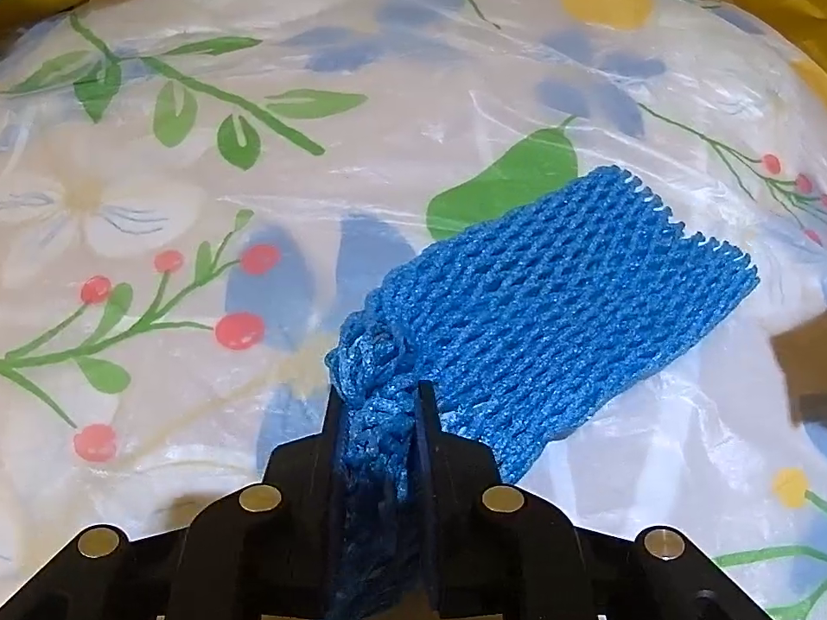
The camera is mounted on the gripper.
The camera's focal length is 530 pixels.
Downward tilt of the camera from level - 55°
